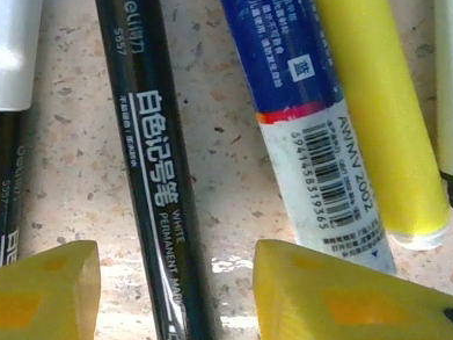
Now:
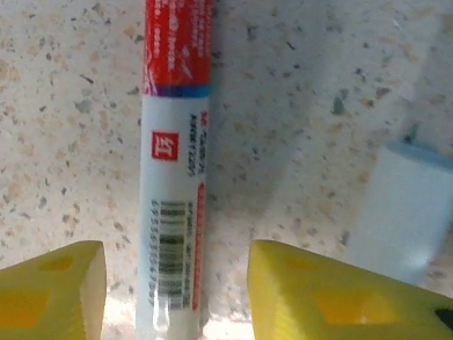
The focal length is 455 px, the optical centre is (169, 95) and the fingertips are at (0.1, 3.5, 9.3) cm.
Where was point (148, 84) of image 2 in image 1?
out of view
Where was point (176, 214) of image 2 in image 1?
out of view
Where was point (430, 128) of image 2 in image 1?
out of view
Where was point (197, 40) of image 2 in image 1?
out of view
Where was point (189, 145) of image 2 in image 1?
out of view
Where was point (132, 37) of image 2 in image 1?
out of view
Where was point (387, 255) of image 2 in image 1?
out of view
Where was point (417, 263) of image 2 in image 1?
[4, 63]
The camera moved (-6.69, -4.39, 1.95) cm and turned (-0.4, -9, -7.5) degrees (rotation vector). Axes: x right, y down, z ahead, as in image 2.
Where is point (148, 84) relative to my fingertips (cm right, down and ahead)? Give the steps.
In image 1: out of view, so can't triangulate
Depth by eye: about 9.8 cm
Right of the camera = (x - centre x) * depth / focal length = (148 - 169) * 9.8 / 455 = -0.5 cm
Down from the camera = (y - centre y) * depth / focal length = (84 - 95) * 9.8 / 455 = -0.2 cm
Offset = (right, down, depth) - fingertips = (-0.5, -0.2, 9.8) - (0.1, 3.5, 9.3) = (-0.6, -3.7, 0.5) cm
Between the fingers? no
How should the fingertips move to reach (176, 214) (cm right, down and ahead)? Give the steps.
In image 1: out of view, so can't triangulate
Depth by eye: about 9.9 cm
Right of the camera = (x - centre x) * depth / focal length = (176 - 169) * 9.9 / 455 = 0.2 cm
Down from the camera = (y - centre y) * depth / focal length = (214 - 95) * 9.9 / 455 = 2.6 cm
Offset = (right, down, depth) - fingertips = (0.2, 2.6, 9.9) - (0.1, 3.5, 9.3) = (0.1, -0.9, 0.6) cm
Between the fingers? maybe
